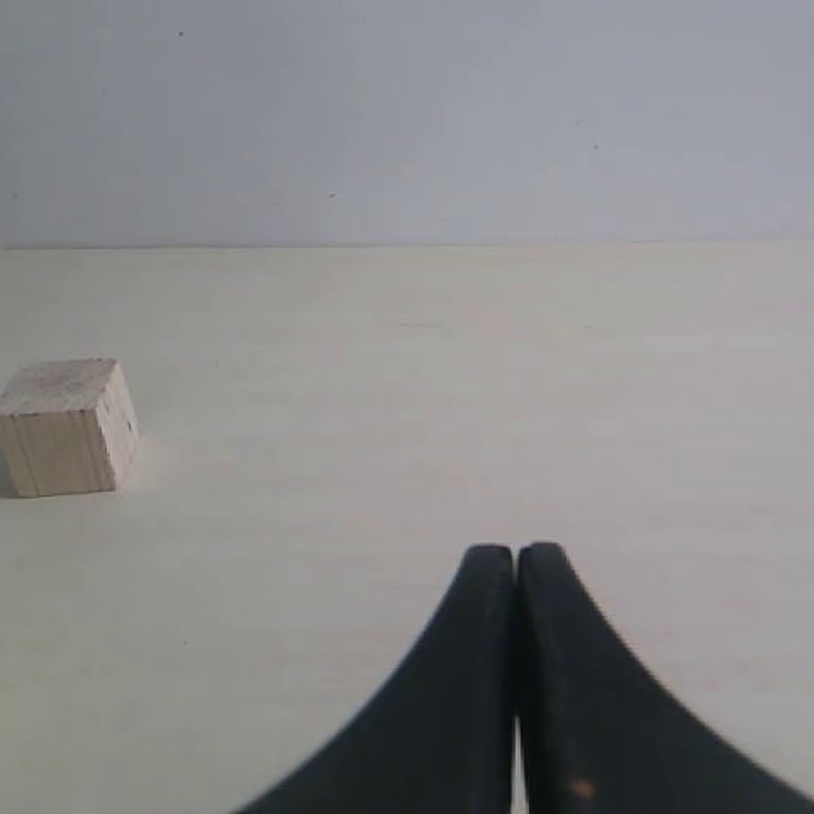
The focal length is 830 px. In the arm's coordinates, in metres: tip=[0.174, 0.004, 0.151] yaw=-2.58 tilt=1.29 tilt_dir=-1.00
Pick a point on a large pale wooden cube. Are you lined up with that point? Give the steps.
Large pale wooden cube: pixel (63, 423)
Spot straight below the gripper: below the image
Offset right in the image ≈ -0.210 m
Offset up in the image ≈ 0.234 m
Image right, in the arm's axes = (cos(yaw), sin(yaw)) = (cos(-2.58), sin(-2.58)) = (-0.846, -0.533)
Image up, in the arm's axes = (-sin(yaw), cos(yaw)) = (0.533, -0.846)
Move = offset right × image right + offset up × image up = -0.210 × (-0.846, -0.533) + 0.234 × (0.533, -0.846) = (0.302, -0.086) m
Target = tip + move = (0.174, 0.004) + (0.302, -0.086) = (0.476, -0.082) m
Length of the move = √(0.302² + (-0.086)²) = 0.314 m
Lined up (within 0.02 m)? 0.314 ≥ 0.02, so no
